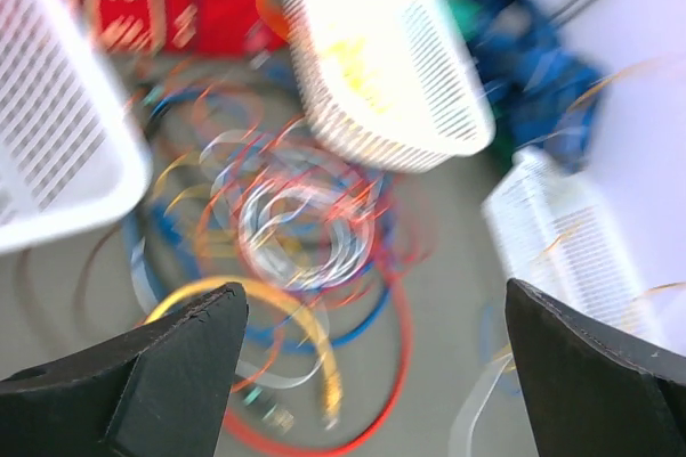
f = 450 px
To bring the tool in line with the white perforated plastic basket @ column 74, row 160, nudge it left.
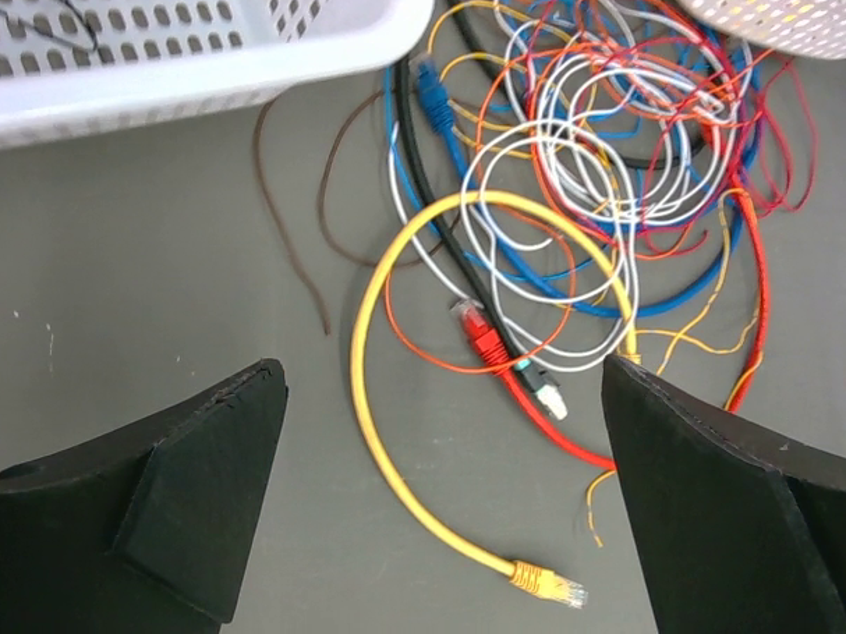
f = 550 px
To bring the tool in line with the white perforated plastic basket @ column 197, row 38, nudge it left.
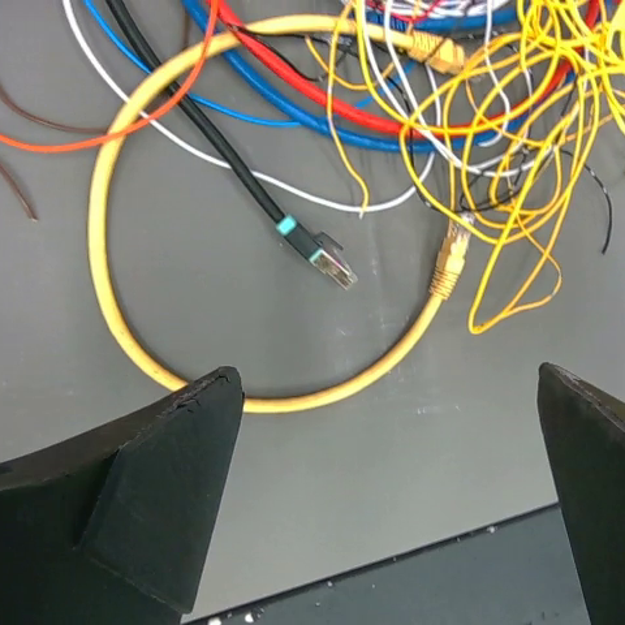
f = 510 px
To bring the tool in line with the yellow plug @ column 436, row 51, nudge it right.
